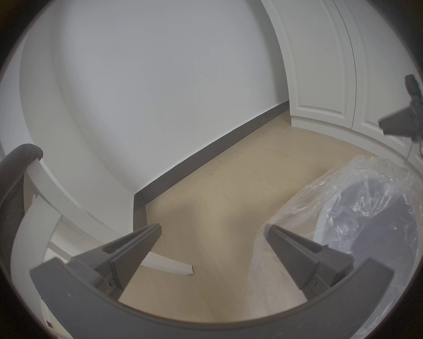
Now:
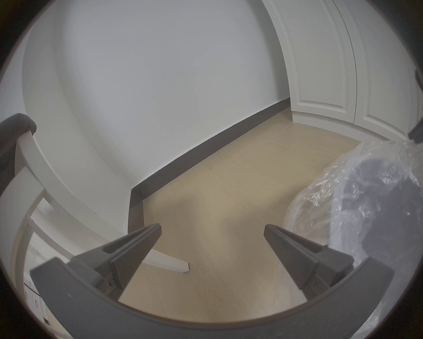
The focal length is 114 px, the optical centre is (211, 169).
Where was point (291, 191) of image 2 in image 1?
[289, 197]
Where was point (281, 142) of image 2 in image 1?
[280, 147]
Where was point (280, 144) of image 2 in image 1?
[279, 149]
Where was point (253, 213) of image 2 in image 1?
[252, 219]
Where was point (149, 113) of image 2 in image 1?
[150, 120]
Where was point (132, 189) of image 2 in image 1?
[135, 195]
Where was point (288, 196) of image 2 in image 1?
[286, 203]
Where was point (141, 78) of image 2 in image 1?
[141, 86]
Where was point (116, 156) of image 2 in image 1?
[118, 163]
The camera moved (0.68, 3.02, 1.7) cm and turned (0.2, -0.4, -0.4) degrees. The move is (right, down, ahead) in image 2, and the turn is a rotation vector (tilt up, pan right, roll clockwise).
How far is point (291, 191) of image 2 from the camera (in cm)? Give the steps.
Match in image 1: (289, 197)
Lens distortion: too large to triangulate
Depth by eye ~ 32.7 cm
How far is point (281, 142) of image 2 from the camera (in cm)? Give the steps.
Match in image 1: (280, 147)
Lens distortion: too large to triangulate
Depth by eye ~ 54.0 cm
